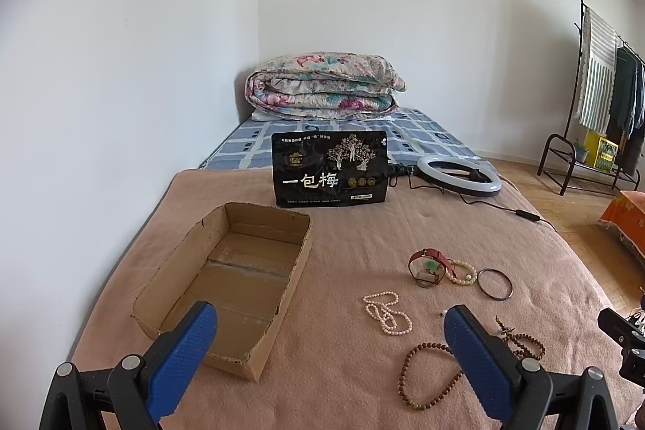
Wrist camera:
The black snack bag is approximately 6.1 inches in width.
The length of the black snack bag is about 9.4 inches.
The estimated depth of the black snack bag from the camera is 21.5 inches.
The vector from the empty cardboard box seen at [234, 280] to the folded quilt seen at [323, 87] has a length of 41.4 inches.
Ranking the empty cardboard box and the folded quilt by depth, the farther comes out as the folded quilt.
